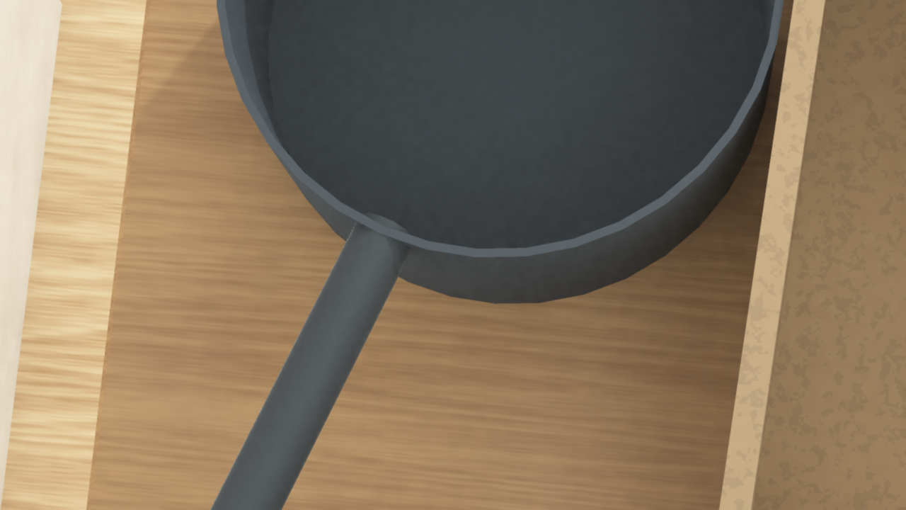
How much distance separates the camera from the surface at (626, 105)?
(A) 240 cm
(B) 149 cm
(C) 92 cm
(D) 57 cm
B
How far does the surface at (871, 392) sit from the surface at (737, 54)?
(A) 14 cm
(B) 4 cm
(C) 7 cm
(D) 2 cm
A
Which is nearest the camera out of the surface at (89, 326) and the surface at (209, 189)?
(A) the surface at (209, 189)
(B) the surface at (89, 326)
A
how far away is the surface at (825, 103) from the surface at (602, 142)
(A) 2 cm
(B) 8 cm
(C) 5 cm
B
